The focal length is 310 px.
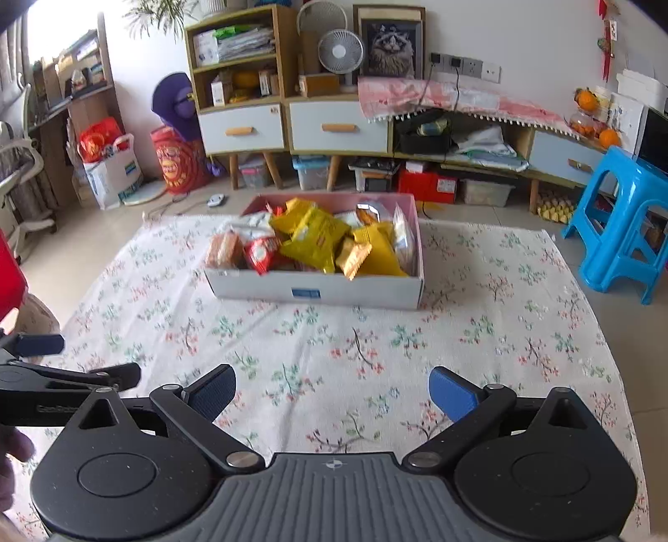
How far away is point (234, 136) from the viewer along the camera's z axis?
3.594 ft

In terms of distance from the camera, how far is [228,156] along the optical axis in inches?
48.64

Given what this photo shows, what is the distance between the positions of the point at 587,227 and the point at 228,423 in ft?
3.967

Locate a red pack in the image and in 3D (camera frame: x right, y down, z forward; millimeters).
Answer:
(261, 252), at (-82, -47, 337)

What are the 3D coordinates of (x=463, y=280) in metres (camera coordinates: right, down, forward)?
(0.166, -0.019, 0.380)

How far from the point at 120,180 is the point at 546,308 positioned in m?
1.887

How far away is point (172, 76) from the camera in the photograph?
98.5cm

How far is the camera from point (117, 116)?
1.306 m

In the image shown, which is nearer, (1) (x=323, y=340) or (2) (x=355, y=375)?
(2) (x=355, y=375)

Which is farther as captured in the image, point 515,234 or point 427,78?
point 427,78

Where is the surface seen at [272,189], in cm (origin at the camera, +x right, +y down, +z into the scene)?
(-27.8, -46.1, 129.1)

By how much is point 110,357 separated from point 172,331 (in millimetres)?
96

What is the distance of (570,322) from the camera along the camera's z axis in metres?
0.317

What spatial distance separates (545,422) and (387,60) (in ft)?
4.530

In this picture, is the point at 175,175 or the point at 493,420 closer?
the point at 493,420

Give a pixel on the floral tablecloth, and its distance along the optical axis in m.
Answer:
[376,342], 0.316 m

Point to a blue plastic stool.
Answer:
[622, 221]

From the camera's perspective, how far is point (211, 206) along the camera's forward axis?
1222 millimetres

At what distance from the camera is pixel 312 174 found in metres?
1.227

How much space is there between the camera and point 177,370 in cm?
30.0

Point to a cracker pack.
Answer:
[223, 250]
